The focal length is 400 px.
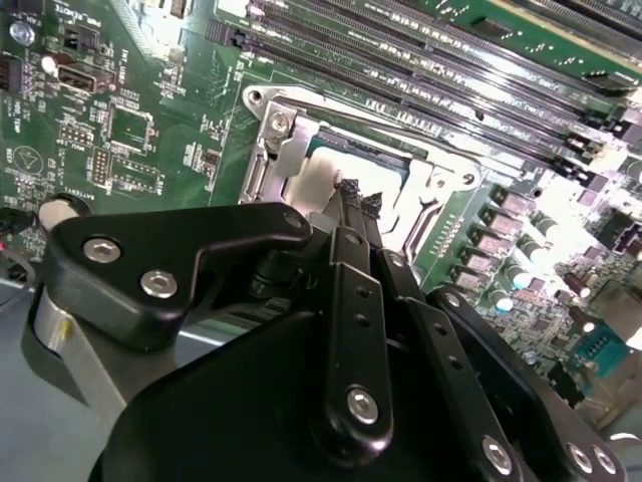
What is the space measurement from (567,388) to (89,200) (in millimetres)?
252

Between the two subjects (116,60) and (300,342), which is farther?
(116,60)

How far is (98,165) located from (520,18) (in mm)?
165

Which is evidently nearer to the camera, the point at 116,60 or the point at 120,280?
the point at 120,280

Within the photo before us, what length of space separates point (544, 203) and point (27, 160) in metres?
0.225

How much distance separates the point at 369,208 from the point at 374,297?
6.9 centimetres

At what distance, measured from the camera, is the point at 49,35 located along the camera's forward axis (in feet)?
0.480

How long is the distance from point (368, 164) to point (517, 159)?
0.063 meters

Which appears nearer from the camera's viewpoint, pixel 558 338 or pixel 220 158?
pixel 220 158

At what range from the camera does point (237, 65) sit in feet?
0.493

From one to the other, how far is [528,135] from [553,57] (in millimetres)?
32

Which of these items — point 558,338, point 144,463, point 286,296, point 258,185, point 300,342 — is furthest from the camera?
point 558,338

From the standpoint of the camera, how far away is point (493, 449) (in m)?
0.065

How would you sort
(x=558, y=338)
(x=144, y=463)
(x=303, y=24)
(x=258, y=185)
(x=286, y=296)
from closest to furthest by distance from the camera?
(x=144, y=463), (x=286, y=296), (x=303, y=24), (x=258, y=185), (x=558, y=338)

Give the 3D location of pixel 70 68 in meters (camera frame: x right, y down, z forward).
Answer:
(-0.087, -0.060, 0.139)

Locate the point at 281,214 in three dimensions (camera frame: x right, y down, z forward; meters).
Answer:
(-0.011, -0.007, 0.113)

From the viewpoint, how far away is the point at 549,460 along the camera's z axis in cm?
7.7

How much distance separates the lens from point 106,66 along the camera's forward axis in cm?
15.1

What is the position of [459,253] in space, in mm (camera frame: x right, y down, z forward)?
(66, 7, 185)

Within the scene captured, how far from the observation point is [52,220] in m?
0.174

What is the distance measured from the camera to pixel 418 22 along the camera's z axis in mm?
139

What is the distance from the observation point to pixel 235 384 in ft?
0.213

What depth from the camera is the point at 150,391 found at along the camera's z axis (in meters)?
0.058
